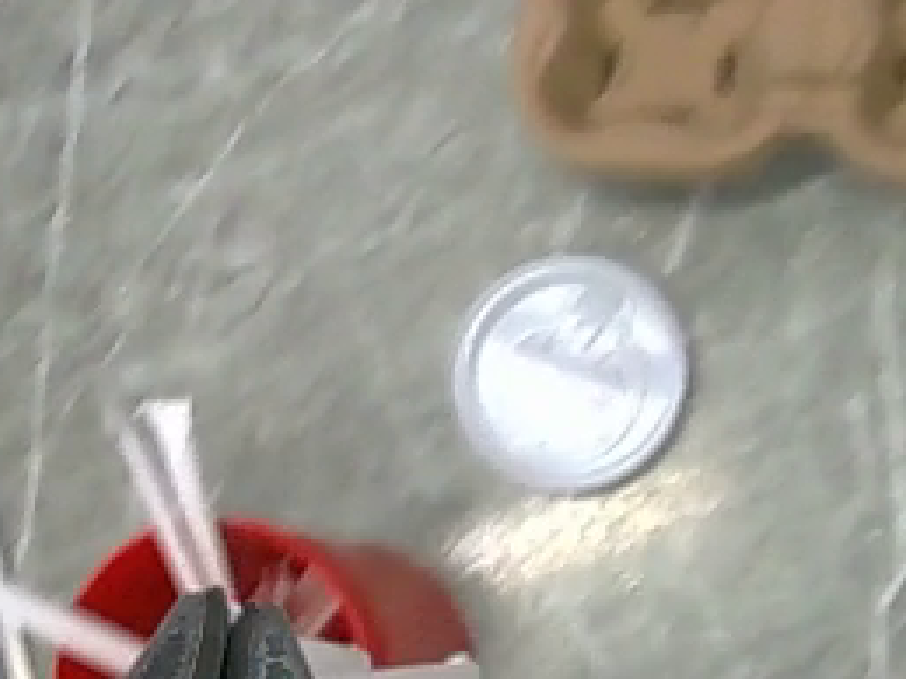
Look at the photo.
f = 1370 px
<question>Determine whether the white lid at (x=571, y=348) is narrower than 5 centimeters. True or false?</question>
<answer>False</answer>
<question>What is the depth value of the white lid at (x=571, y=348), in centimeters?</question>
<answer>Estimated at 54.7 centimeters.</answer>
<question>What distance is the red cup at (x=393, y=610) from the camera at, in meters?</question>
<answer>0.459 meters.</answer>
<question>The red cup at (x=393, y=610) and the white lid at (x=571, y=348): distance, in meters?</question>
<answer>Around 0.151 meters.</answer>
